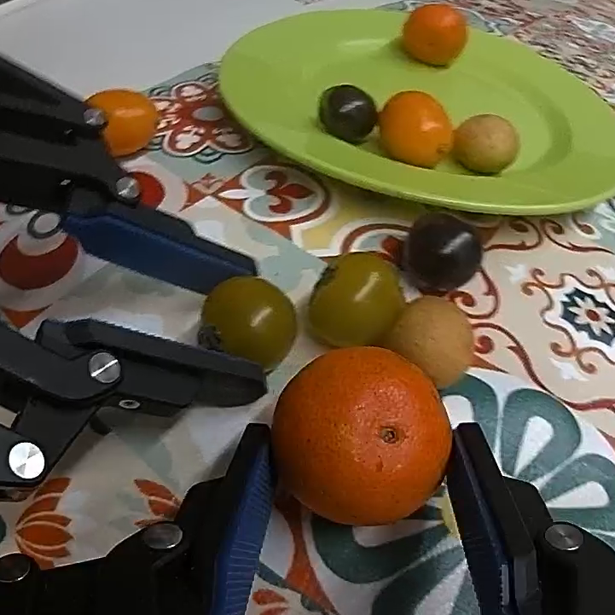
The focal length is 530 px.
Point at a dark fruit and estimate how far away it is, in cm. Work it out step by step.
Position in the image: (442, 252)
Endpoints: (406, 238), (476, 270)
Span in the image = √((476 - 406)² + (270 - 238)²) = 77 px
Real span ≈ 2.6 cm
Depth = focal length · real span / span in the image = 530 · 2.6 / 77 = 17.9 cm
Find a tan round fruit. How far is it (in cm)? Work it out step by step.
Position in the image: (432, 333)
Endpoints: (402, 311), (470, 364)
Span in the image = √((470 - 402)² + (364 - 311)²) = 86 px
Real span ≈ 2.4 cm
Depth = focal length · real span / span in the image = 530 · 2.4 / 86 = 14.8 cm
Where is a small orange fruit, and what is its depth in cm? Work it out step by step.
Position in the image: (362, 425)
Endpoints: (272, 436), (450, 436)
Span in the image = 450 - 272 = 178 px
Real span ≈ 3.8 cm
Depth = focal length · real span / span in the image = 530 · 3.8 / 178 = 11.3 cm
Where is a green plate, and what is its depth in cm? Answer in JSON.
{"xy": [575, 159], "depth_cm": 24.0}
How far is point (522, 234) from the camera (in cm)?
21.6
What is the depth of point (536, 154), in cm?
25.2
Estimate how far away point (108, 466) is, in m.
0.12
